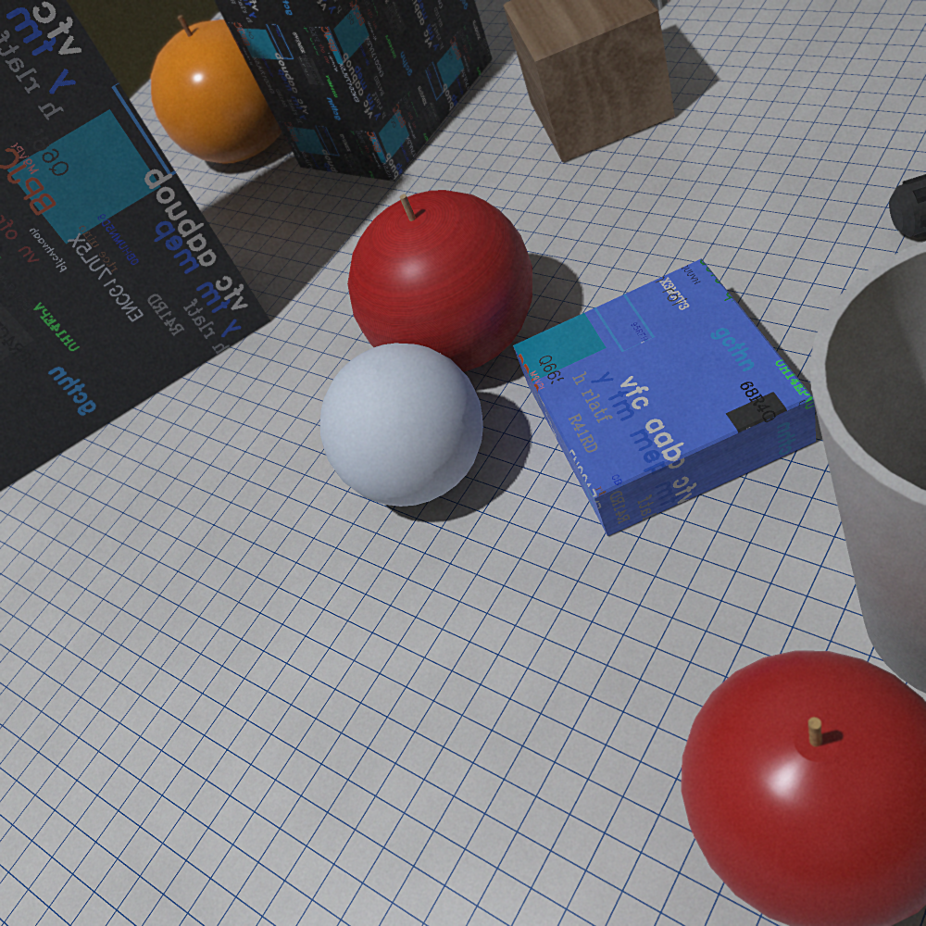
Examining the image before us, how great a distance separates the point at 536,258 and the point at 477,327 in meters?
0.081

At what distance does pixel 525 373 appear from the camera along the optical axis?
36.3 cm

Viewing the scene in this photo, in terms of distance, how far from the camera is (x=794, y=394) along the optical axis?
0.310 meters

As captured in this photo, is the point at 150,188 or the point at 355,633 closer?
the point at 355,633

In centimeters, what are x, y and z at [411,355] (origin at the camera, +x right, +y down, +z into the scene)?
(-1.7, -3.6, 33.0)

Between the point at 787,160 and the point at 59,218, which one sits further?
the point at 787,160

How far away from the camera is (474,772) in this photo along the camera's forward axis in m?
0.294

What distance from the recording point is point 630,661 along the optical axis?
0.985 ft

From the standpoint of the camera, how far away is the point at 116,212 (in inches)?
15.05

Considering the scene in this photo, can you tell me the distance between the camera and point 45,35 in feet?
1.094

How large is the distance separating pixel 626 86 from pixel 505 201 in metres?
0.071

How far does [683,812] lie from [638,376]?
0.140 metres

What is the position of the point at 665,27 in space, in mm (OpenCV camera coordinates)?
(101, -217, 493)

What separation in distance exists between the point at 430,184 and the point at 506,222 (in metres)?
0.123

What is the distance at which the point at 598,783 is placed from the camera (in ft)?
0.923

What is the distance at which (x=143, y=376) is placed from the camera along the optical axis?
433mm

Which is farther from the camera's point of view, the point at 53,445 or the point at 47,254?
the point at 53,445
